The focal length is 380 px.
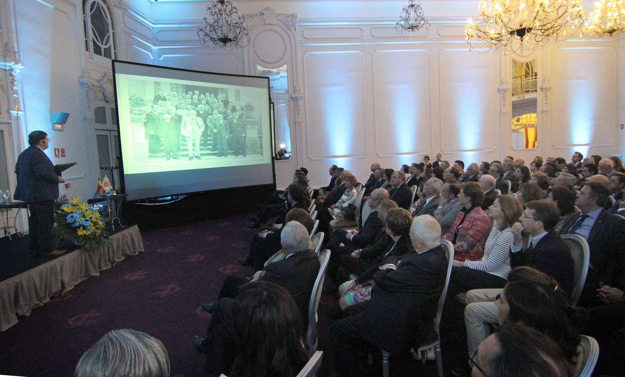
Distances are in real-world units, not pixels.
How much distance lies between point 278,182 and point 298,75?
3055 millimetres

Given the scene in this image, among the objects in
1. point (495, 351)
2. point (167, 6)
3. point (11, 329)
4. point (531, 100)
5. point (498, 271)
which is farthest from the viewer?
point (531, 100)

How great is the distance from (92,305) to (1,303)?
75 centimetres

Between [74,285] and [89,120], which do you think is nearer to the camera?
[74,285]

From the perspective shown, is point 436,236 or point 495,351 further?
point 436,236

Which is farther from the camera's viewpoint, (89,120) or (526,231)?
(89,120)

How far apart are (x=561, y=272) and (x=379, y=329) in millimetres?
1102

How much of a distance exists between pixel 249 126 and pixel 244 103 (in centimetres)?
54

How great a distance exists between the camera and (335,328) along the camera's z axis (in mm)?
2242

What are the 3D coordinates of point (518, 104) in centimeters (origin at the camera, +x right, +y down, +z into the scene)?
(726, -298, 1356)

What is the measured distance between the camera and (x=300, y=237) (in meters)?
2.58

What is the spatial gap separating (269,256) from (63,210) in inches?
119

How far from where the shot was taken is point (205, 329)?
3293 mm

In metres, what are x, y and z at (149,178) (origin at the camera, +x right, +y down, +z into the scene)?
(-3.18, -0.19, 7.48)

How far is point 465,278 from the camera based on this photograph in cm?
278

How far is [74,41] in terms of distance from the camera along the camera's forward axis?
7309 millimetres

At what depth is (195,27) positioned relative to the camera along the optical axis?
34.2 ft

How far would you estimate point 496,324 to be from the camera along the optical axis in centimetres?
219

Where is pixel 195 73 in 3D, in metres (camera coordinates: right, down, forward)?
(-2.51, -2.47, 8.27)

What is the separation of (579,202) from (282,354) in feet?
8.78

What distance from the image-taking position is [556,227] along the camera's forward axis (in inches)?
128

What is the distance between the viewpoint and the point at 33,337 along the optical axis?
3213mm

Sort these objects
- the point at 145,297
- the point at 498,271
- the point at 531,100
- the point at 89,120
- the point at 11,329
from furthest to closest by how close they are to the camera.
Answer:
the point at 531,100 → the point at 89,120 → the point at 145,297 → the point at 11,329 → the point at 498,271
